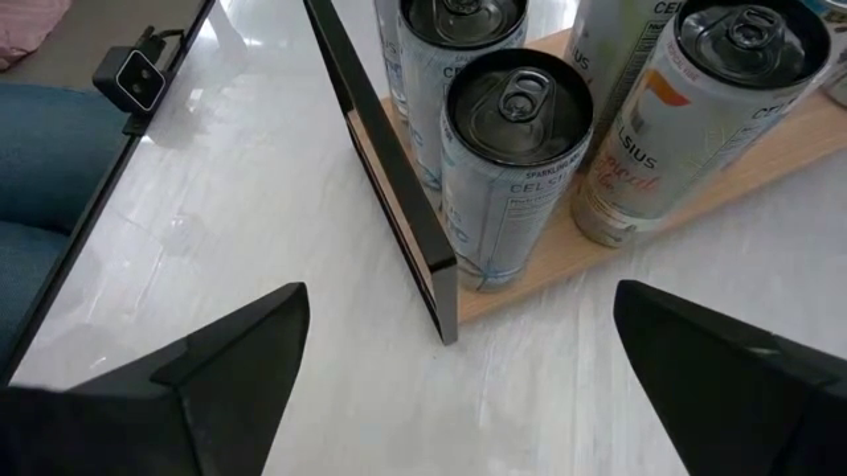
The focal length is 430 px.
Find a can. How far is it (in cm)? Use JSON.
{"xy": [519, 107], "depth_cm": 15.8}
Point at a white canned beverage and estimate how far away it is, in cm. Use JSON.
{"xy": [454, 31], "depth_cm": 17.6}
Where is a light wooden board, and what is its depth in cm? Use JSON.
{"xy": [810, 134], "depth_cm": 32.0}
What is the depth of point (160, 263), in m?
0.36
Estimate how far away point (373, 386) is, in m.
0.31
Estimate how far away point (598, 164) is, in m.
0.26
